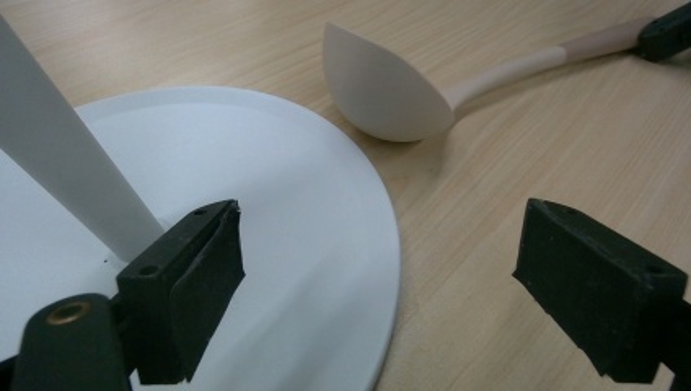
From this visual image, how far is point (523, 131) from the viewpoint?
203 mm

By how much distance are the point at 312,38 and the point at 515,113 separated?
0.153 metres

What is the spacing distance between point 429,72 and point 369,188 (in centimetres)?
12.0

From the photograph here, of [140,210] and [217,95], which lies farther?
[217,95]

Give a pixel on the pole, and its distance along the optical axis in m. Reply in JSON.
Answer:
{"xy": [69, 171], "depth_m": 0.101}

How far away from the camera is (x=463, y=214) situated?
16.5 cm

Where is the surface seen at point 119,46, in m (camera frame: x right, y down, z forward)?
(-0.159, -0.106, 0.249)

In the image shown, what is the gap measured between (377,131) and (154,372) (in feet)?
0.450

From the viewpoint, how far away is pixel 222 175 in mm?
165

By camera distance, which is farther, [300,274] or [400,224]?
[400,224]

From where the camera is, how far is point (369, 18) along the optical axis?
28.4 cm

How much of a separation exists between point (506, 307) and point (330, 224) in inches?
3.04

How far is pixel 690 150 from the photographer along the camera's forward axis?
0.196m

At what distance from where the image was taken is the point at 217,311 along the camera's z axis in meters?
0.082

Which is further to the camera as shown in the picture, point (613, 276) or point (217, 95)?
point (217, 95)

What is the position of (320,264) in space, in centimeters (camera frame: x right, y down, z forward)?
(-0.9, 2.7, 13.7)

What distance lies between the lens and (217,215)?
0.086 m

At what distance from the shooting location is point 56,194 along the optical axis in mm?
106
